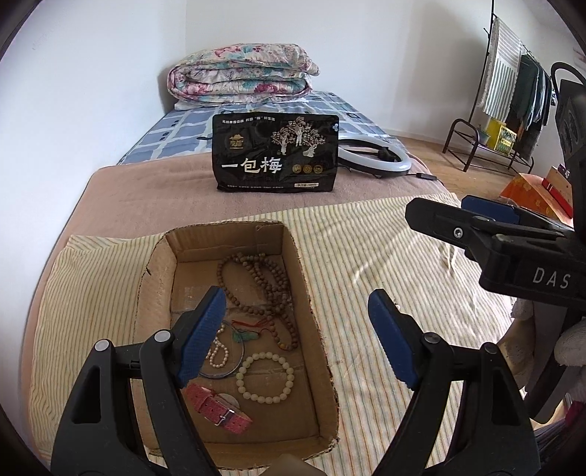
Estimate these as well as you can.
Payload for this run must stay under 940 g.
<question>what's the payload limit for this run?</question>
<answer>under 940 g</answer>
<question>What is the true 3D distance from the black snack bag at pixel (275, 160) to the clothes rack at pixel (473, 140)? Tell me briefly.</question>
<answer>About 190.6 centimetres, straight-line.</answer>
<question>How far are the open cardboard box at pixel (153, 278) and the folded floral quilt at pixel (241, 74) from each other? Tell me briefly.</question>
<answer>Best guess: 105.1 centimetres.</answer>
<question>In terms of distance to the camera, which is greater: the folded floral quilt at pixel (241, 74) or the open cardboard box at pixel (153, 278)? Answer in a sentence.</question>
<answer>The folded floral quilt is farther.</answer>
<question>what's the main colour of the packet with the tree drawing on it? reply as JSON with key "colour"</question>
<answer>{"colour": "black"}</answer>
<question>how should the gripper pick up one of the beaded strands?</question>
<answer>gently, without yanking the string</answer>
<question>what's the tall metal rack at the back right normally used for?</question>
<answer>It's used for hanging clothes and towels.</answer>
